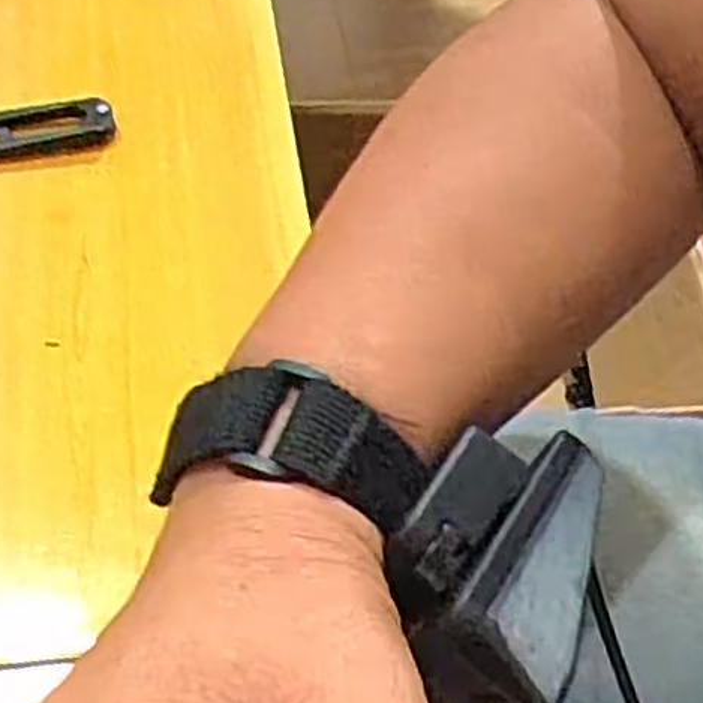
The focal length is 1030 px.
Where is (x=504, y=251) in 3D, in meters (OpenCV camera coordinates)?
(0.035, -0.023, 0.240)

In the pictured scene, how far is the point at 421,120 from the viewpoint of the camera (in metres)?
0.261

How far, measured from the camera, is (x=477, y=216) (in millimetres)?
242

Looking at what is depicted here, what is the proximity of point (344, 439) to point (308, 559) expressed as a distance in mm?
30

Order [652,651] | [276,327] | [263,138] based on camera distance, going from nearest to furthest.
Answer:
[276,327] < [652,651] < [263,138]

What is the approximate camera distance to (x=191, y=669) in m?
0.157

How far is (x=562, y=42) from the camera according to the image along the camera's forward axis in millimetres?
260

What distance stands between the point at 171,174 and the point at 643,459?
0.198 m

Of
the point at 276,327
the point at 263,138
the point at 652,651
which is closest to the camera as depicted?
the point at 276,327

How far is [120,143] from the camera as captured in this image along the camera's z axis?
374mm

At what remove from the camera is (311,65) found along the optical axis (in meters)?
1.120

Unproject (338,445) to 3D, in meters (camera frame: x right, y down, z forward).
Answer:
(-0.003, 0.019, 0.202)

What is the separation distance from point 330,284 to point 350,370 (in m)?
0.027

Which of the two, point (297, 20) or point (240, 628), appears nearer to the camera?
point (240, 628)

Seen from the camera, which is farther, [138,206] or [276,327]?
[138,206]

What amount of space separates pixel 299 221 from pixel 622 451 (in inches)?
5.62

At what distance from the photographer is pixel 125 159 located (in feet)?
1.210

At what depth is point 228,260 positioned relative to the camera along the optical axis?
1.184 ft

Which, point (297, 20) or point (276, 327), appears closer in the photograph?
point (276, 327)

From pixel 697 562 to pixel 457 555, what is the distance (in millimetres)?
178

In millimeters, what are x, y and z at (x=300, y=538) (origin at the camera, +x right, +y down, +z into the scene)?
(-9, 34, 184)

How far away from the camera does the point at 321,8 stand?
3.763 ft

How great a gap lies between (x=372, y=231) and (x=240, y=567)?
0.096 metres
